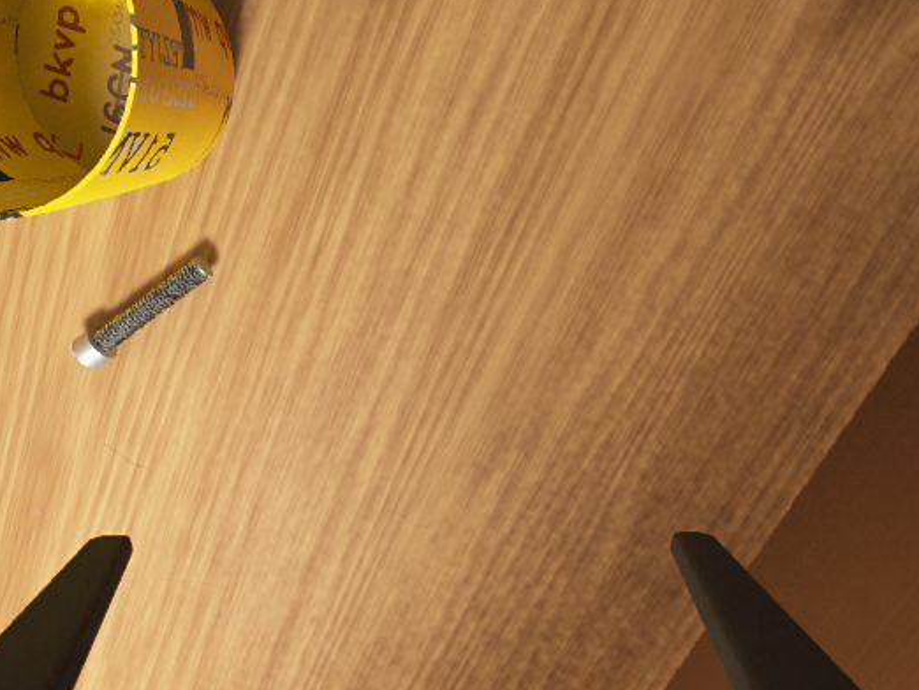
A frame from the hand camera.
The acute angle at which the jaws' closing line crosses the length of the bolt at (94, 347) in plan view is 34°.
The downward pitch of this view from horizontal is 75°.
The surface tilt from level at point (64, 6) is 0°.
